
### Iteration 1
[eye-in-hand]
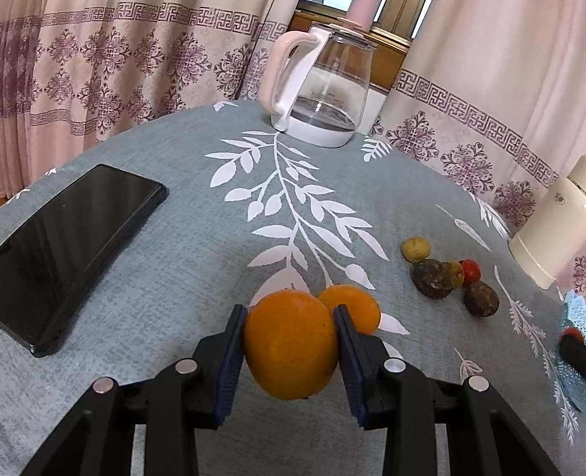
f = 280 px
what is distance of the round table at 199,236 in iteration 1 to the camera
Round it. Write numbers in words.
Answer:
Twenty centimetres

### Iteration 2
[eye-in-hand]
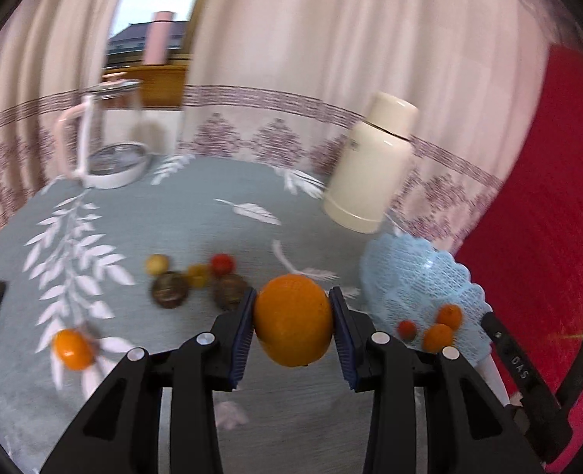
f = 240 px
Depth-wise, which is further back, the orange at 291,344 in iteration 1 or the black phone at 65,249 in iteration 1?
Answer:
The black phone

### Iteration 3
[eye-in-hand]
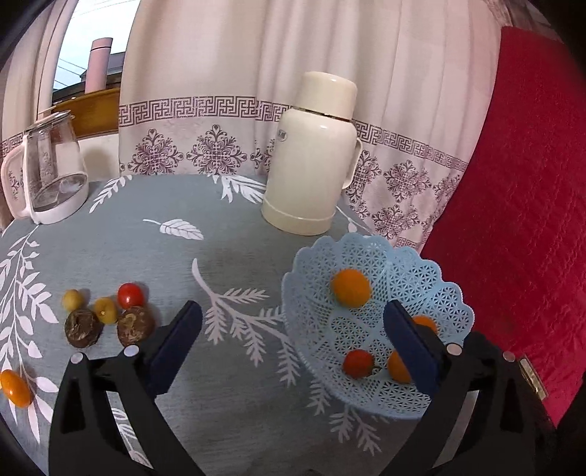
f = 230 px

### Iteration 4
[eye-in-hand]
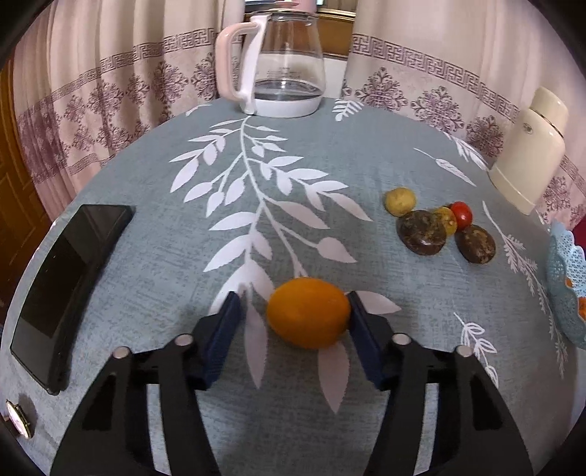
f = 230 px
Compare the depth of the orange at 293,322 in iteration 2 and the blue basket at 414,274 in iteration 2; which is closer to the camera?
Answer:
The orange
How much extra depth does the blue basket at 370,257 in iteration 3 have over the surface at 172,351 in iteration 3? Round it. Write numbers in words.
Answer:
Twenty centimetres

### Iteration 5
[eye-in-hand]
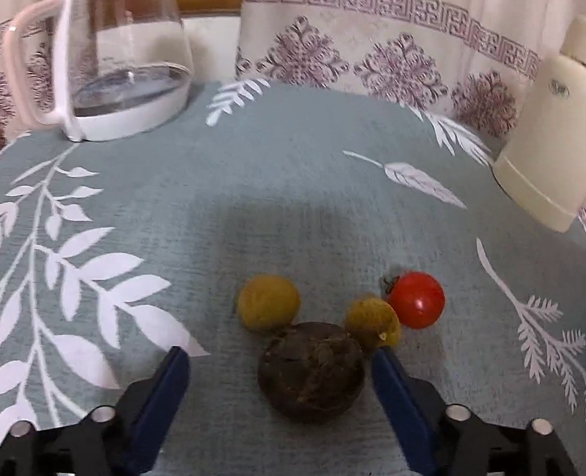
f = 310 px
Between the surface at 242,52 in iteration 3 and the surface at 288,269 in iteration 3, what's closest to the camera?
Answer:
The surface at 288,269 in iteration 3
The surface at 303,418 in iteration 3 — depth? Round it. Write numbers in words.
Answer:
Fourteen centimetres

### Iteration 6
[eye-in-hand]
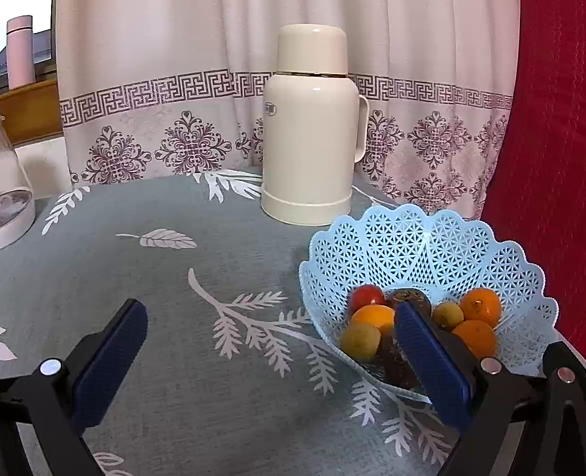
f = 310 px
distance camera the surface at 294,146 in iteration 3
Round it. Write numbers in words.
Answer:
Twenty-nine centimetres
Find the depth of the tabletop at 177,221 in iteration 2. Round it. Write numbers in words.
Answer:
Thirty-one centimetres
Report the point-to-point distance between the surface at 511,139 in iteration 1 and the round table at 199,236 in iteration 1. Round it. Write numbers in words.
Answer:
Sixty-five centimetres
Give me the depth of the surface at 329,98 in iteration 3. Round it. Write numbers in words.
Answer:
Twenty-six centimetres
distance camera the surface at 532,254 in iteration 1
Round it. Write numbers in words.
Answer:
Thirty-six centimetres
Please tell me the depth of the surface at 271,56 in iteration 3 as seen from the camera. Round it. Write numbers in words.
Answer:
Thirty-nine centimetres
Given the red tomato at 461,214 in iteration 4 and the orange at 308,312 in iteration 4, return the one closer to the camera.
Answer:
The orange
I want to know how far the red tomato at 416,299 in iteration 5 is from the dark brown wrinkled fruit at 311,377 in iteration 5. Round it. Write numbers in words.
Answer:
Seven centimetres
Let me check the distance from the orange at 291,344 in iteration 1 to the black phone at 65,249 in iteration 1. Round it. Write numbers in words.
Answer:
Fifteen centimetres
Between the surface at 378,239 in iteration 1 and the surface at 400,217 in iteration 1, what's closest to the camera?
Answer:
The surface at 378,239 in iteration 1
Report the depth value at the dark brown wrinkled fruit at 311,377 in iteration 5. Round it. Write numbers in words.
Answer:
Eleven centimetres
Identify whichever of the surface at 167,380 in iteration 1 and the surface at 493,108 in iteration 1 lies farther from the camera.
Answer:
The surface at 493,108 in iteration 1
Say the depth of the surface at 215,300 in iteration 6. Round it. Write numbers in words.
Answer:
Twenty-six centimetres
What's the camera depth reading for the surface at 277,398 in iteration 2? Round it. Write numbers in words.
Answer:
Seventeen centimetres
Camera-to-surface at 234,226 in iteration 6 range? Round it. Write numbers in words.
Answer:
Thirty-eight centimetres
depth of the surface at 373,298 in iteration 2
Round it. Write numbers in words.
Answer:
Twenty-eight centimetres
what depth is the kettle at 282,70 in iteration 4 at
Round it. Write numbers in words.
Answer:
Twenty-eight centimetres
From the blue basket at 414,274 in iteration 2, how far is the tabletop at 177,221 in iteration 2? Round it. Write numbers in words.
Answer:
Thirty-six centimetres
